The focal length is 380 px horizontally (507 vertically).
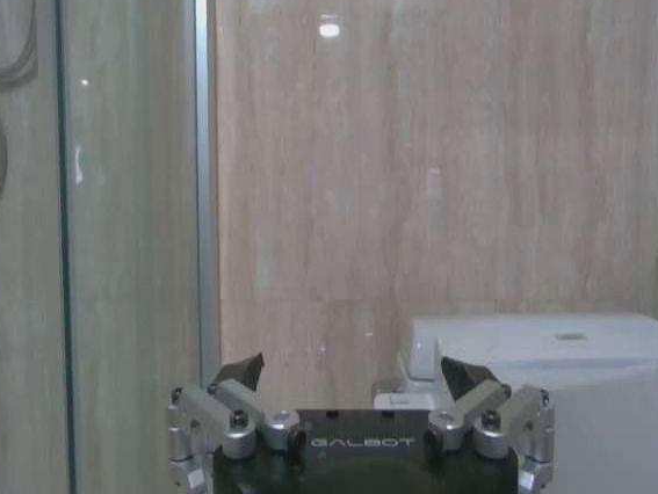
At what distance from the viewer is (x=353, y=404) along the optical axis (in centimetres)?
72.4

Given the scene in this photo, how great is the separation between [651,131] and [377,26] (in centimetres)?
56.7

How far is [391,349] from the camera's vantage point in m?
0.729

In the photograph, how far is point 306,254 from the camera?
743 mm

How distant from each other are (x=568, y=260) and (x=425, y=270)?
0.283 meters

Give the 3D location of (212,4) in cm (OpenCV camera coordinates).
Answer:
(-23.0, -36.1, 75.3)

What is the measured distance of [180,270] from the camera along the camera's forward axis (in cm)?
69.4

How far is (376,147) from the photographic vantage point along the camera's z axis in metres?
0.751

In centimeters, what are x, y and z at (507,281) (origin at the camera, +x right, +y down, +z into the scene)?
(35.3, 5.2, 73.2)

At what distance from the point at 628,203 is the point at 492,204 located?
0.878 ft

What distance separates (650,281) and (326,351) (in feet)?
2.112

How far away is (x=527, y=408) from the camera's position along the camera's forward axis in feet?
0.444

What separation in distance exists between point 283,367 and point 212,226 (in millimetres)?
246

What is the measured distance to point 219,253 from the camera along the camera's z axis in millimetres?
747

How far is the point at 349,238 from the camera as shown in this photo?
2.438 feet

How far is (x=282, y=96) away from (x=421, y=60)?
11.25 inches

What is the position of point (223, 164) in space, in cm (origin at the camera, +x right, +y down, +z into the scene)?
(-20.9, -12.2, 75.3)

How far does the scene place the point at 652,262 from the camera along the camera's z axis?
2.347 ft
